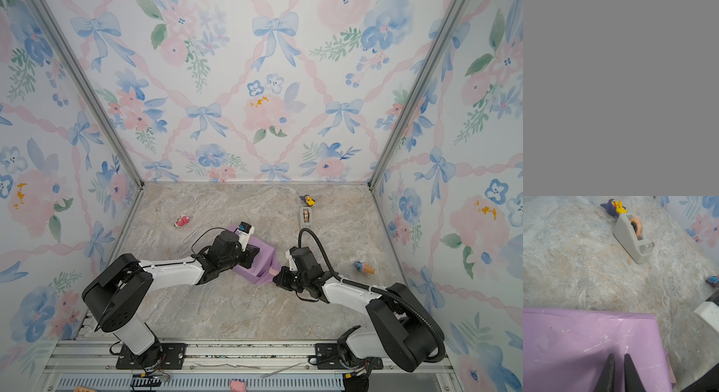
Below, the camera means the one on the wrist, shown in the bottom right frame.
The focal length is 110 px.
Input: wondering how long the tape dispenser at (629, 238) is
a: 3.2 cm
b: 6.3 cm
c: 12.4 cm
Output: c: 12.4 cm
